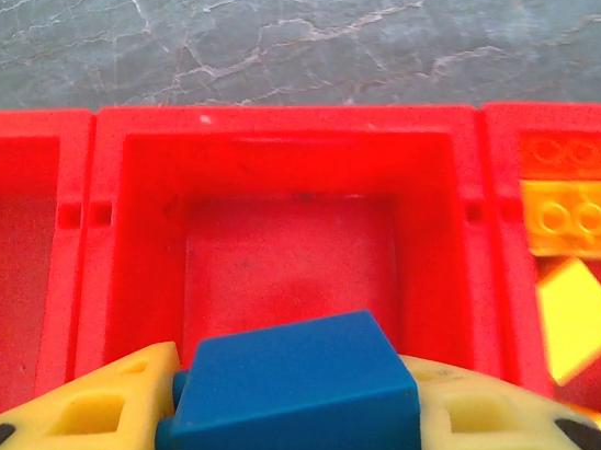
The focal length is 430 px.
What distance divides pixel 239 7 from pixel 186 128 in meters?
0.129

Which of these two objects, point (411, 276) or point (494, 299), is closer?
point (494, 299)

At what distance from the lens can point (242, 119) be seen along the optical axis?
0.132 meters

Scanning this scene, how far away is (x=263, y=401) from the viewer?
6.3cm

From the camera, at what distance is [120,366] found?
0.082 meters

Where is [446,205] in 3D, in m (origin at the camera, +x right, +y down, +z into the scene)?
(0.046, -0.006, 0.136)

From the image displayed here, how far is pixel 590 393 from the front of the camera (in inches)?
7.58

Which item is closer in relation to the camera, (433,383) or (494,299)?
(433,383)

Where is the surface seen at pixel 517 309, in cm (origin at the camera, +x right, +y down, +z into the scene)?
(6.1, 2.4, 12.2)

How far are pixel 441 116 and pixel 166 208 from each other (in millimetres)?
109

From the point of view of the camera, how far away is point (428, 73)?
221 mm

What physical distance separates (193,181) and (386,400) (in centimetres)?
13.3

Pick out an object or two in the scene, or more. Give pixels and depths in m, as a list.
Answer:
- blue lego [293,397]: 0.063 m

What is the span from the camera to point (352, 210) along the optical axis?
8.06 inches

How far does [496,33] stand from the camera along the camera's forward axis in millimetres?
225

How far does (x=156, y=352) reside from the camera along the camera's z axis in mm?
87

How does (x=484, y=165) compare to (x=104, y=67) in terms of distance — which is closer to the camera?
(x=484, y=165)

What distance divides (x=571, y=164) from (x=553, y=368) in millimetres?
77
